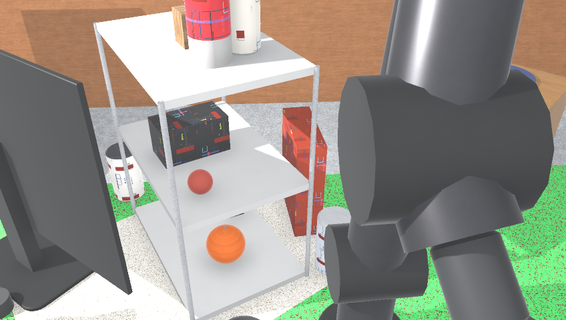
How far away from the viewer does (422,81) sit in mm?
323

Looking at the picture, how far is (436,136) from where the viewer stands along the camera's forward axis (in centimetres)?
30.9

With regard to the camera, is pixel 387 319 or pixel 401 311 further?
pixel 401 311

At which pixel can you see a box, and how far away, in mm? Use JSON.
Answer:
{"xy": [300, 160], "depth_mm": 899}

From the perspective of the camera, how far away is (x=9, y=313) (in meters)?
0.837

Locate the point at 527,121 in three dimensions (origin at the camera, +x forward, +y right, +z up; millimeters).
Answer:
(315, 158, 25)

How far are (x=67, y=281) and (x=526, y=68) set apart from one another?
1.584 m

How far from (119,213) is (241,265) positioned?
12.78 inches

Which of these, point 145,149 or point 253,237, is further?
point 253,237

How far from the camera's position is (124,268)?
721 mm

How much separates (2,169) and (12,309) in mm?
249

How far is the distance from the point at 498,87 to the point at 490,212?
0.084 metres

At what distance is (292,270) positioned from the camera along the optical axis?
910 millimetres

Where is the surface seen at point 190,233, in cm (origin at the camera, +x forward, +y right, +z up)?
(99.3, -18.8, -14.8)

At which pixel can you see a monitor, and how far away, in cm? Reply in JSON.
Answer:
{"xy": [51, 189], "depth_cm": 73.8}

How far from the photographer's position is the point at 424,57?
0.321 m

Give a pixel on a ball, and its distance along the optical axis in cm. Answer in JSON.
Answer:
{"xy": [199, 181], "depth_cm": 74.4}

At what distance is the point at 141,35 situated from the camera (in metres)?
0.782

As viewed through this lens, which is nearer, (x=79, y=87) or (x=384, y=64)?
(x=384, y=64)

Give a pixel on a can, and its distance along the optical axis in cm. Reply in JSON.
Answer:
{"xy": [120, 173], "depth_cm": 104.8}

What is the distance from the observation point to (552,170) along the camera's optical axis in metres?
1.212
